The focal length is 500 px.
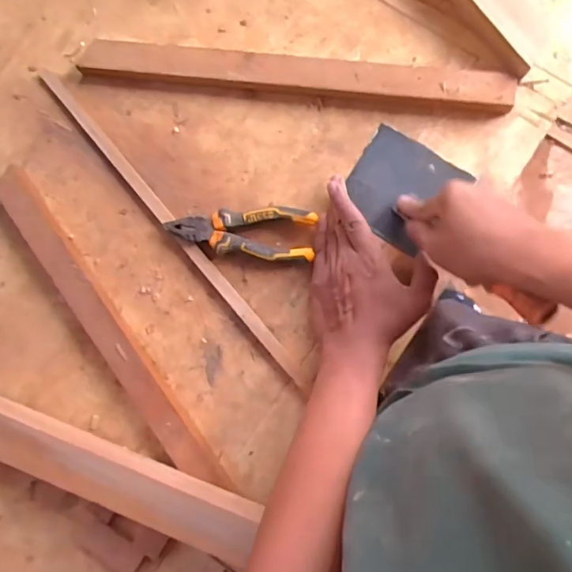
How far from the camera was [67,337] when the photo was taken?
1.785 feet

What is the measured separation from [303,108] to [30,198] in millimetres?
315

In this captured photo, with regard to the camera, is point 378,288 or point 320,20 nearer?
point 378,288

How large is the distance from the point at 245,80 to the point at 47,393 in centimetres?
39.5

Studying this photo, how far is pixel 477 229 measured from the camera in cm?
40.6

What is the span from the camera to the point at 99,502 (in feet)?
1.65

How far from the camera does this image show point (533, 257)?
0.38 m

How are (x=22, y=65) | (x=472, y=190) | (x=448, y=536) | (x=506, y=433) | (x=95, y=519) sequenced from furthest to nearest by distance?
(x=22, y=65) → (x=95, y=519) → (x=472, y=190) → (x=506, y=433) → (x=448, y=536)

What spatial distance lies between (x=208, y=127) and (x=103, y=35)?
16.0 cm

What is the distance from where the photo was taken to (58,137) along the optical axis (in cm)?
56.0

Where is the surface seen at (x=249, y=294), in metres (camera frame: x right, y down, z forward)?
(-0.039, 0.009, 0.530)

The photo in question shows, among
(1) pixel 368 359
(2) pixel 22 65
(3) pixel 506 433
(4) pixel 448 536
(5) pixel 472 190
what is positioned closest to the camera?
(4) pixel 448 536

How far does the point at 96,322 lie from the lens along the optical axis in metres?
0.53

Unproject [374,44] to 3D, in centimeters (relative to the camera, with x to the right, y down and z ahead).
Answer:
(9.4, -25.6, 53.1)

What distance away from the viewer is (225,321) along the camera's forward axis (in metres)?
0.53

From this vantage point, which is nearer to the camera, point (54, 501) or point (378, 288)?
point (378, 288)

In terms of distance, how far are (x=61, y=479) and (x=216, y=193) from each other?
339 millimetres

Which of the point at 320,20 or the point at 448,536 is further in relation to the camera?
the point at 320,20

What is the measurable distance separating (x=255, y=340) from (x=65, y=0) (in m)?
0.44

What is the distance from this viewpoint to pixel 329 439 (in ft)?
1.27

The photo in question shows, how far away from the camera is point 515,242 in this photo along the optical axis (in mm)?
387

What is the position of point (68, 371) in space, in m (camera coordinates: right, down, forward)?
(-0.236, 0.093, 0.543)

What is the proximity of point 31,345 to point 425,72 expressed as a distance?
1.676ft
